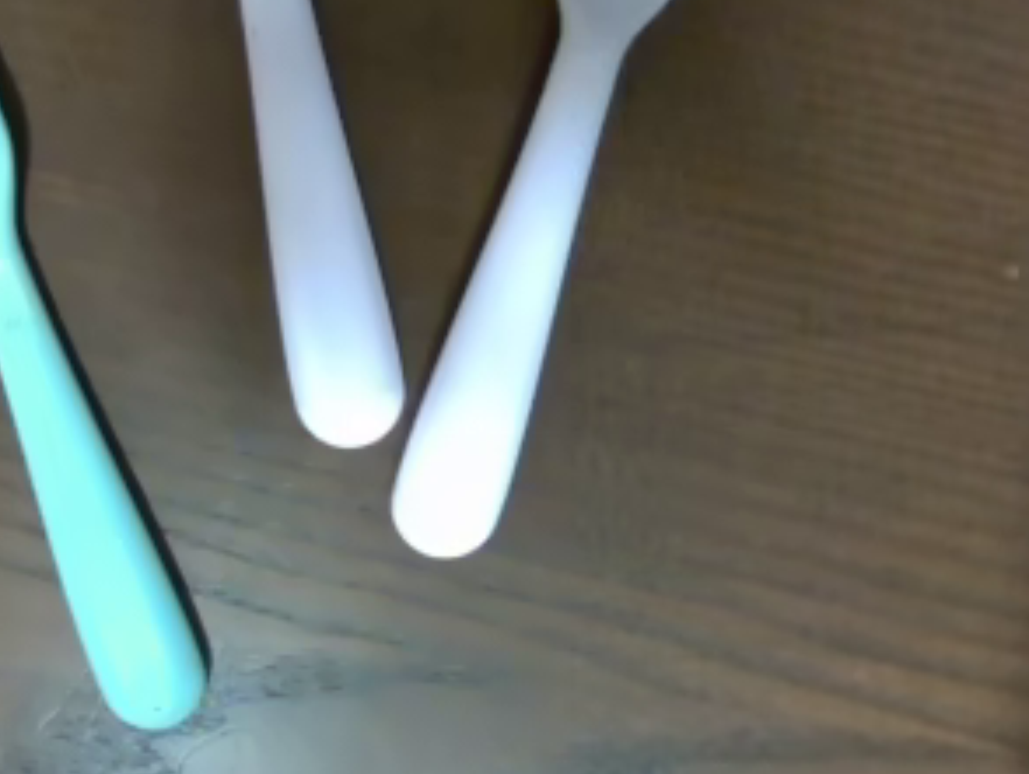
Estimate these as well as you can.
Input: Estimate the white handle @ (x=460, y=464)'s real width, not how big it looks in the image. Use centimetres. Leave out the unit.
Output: 1.7
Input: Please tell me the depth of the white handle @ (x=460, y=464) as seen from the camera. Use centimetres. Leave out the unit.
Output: 22.7
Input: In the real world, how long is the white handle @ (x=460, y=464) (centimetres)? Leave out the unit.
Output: 10.4
